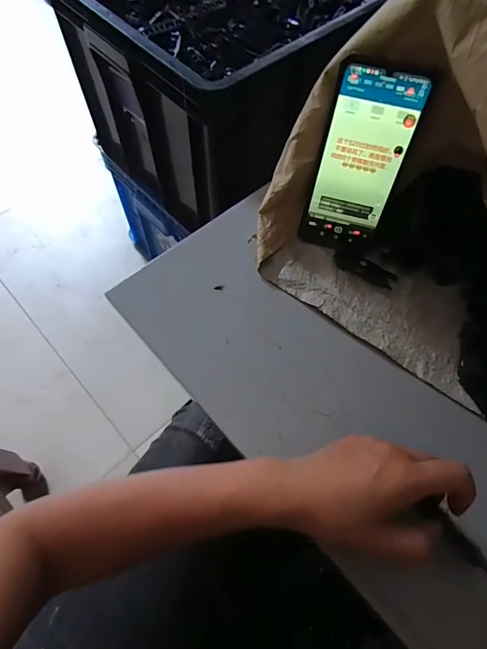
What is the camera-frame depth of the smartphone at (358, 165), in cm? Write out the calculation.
Edges: (389, 66), (340, 247)
True span across the line of sight: about 17.5 cm
Span in pixels = sqrt((389 - 340)^2 + (247 - 66)^2) = 188 px
Focal length: about 390 px
Distance = focal length * true span / span in pixels = 390 * 17.5 / 188 = 36.3 cm
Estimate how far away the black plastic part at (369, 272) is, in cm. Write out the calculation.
Edges: (334, 253), (394, 282)
True span across the line of sight: about 7.0 cm
Span in pixels = sqrt((394 - 334)^2 + (282 - 253)^2) = 67 px
Distance = focal length * true span / span in pixels = 390 * 7.0 / 67 = 40.7 cm
